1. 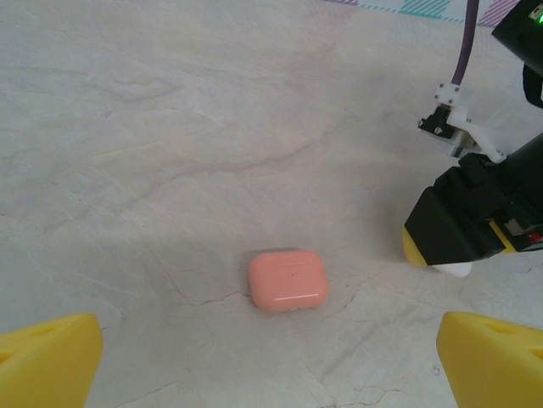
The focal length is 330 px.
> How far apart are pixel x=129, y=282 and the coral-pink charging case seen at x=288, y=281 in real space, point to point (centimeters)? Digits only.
11.6
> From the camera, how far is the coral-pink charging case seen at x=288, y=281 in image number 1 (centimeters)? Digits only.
24.7
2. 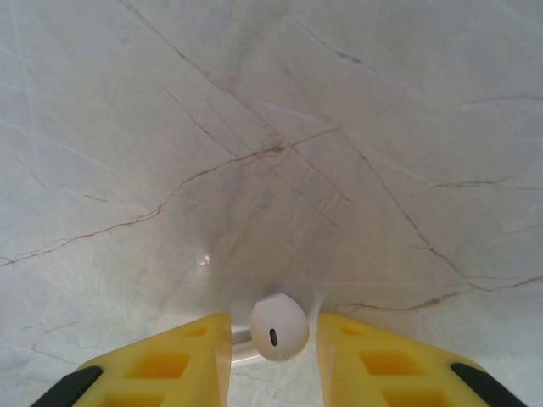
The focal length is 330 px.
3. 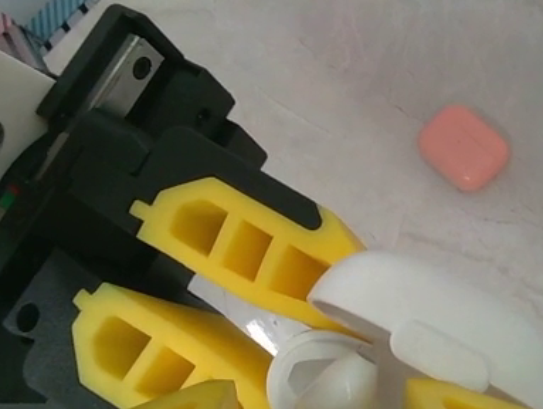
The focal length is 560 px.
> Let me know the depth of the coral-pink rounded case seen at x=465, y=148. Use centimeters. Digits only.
36.5
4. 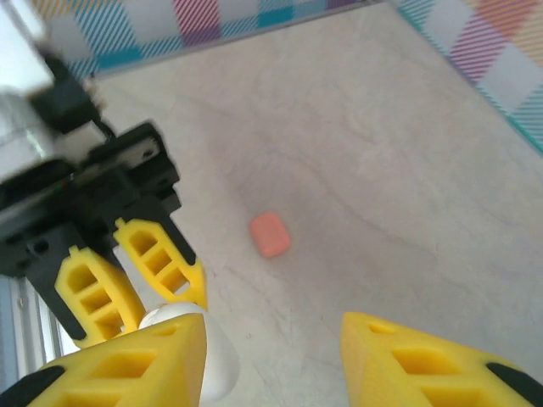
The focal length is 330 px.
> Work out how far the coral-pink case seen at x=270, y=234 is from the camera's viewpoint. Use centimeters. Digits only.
44.6
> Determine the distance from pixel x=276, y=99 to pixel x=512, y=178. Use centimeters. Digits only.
40.3
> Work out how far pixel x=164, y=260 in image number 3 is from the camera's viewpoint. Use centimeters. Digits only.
15.5
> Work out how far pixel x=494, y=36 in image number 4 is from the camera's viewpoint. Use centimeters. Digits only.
57.0
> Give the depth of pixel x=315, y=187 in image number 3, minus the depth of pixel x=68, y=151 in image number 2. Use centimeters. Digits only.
34.5
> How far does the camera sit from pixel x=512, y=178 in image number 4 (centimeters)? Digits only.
52.0
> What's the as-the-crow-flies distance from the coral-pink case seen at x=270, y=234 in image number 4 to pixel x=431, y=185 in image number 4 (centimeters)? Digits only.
26.5
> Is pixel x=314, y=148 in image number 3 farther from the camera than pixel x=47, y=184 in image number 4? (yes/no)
yes
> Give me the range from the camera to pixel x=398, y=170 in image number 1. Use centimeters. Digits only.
36.1
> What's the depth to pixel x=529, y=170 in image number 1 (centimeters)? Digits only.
21.2
